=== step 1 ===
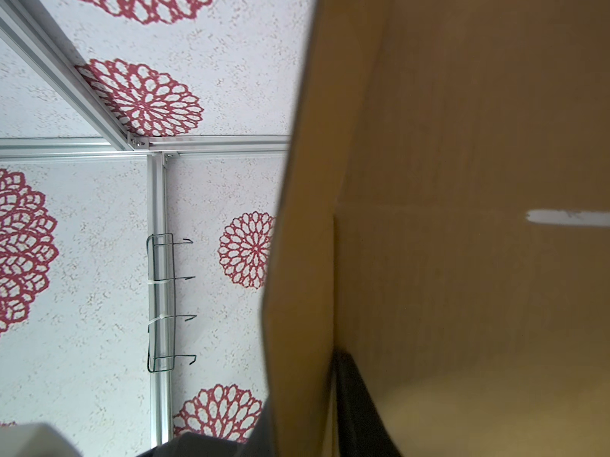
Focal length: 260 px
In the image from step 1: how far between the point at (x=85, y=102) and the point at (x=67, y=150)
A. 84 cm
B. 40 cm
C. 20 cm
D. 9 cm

C.

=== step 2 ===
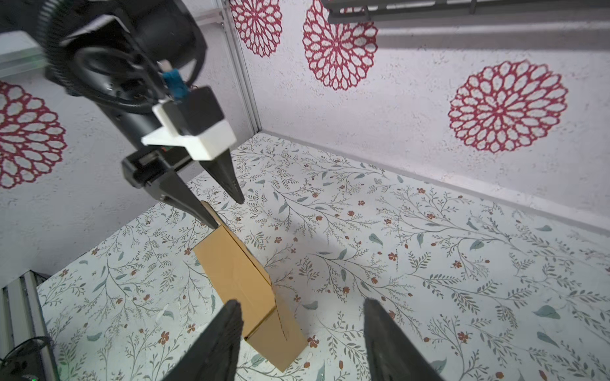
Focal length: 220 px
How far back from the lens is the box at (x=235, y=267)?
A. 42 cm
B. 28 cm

B.

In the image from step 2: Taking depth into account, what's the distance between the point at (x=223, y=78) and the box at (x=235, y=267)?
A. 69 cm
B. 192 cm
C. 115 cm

A.

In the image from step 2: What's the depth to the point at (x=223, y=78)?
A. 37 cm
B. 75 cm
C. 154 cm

B.

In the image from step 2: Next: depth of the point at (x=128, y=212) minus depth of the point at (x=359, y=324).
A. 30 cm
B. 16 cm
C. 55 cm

A.

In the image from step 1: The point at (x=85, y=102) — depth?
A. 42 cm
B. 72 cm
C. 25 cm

A.

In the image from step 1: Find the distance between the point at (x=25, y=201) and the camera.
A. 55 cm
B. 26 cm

A.

